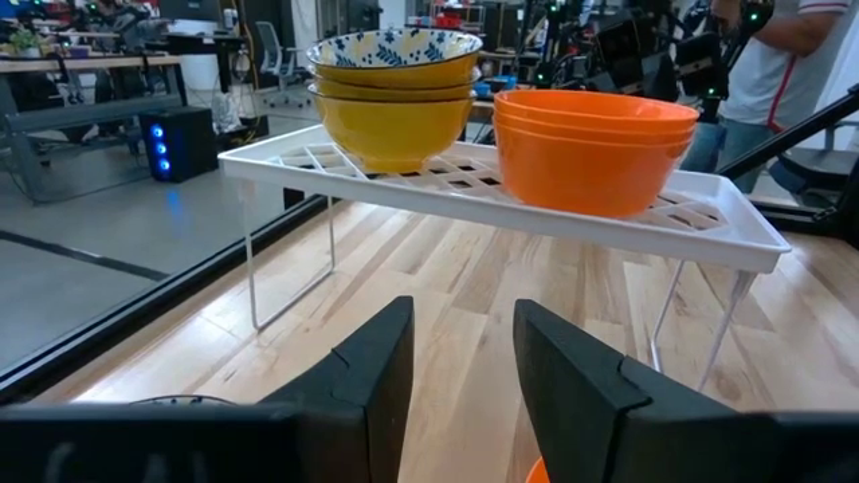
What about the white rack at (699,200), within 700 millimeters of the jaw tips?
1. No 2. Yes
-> 2. Yes
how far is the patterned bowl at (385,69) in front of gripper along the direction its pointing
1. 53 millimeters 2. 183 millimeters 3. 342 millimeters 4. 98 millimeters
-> 2. 183 millimeters
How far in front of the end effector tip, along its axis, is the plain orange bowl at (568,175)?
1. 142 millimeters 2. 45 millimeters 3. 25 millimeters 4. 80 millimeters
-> 1. 142 millimeters
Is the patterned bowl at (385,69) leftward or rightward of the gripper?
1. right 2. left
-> 2. left
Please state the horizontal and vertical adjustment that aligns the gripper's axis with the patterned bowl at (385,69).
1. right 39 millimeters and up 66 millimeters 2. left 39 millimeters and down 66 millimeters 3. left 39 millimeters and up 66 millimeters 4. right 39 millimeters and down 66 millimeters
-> 3. left 39 millimeters and up 66 millimeters
